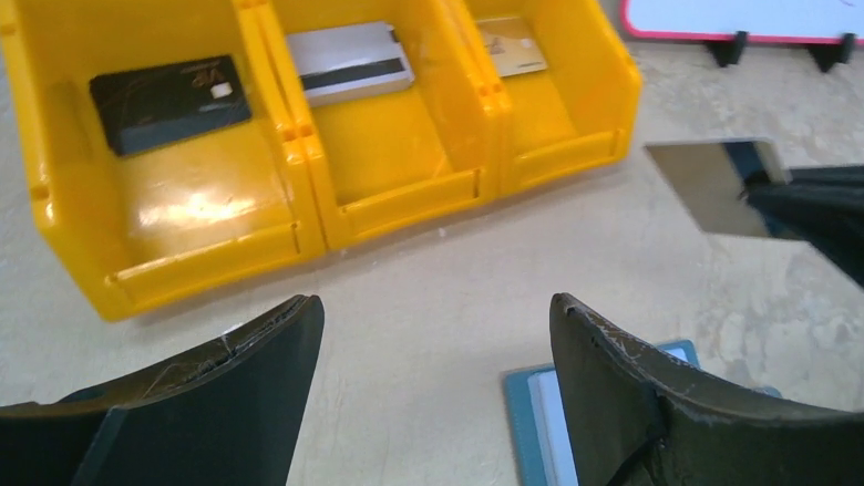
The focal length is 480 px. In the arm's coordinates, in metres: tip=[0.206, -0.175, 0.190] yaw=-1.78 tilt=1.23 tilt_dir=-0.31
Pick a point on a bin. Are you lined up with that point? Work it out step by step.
Bin: pixel (173, 219)
Spot straight below the gripper: (373, 362)
Error right in the picture ≈ -0.131 m
Error up in the picture ≈ 0.081 m
Picture right, in the arm's axes = (cos(yaw), sin(yaw)) = (cos(-1.78), sin(-1.78)) = (-0.208, -0.978)
Picture up, in the arm's axes = (-sin(yaw), cos(yaw)) = (0.978, -0.208)
Move = error right × picture right + error up × picture up = -0.131 × (-0.208, -0.978) + 0.081 × (0.978, -0.208) = (0.106, 0.111) m
Goal = tip + move = (0.206, -0.175) + (0.106, 0.111) = (0.312, -0.064) m
Distance to move = √(0.106² + 0.111²) = 0.153 m
Lined up (within 0.02 m)? 0.153 ≥ 0.02, so no
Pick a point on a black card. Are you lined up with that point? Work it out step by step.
Black card: pixel (166, 103)
Spot straight below the gripper: (373, 362)
Error right in the picture ≈ -0.148 m
Error up in the picture ≈ 0.160 m
Picture right, in the arm's axes = (cos(yaw), sin(yaw)) = (cos(-1.78), sin(-1.78)) = (-0.208, -0.978)
Picture up, in the arm's axes = (-sin(yaw), cos(yaw)) = (0.978, -0.208)
Move = error right × picture right + error up × picture up = -0.148 × (-0.208, -0.978) + 0.160 × (0.978, -0.208) = (0.187, 0.111) m
Goal = tip + move = (0.206, -0.175) + (0.187, 0.111) = (0.393, -0.064) m
Distance to move = √(0.187² + 0.111²) = 0.217 m
Lined up (within 0.02 m)? 0.217 ≥ 0.02, so no
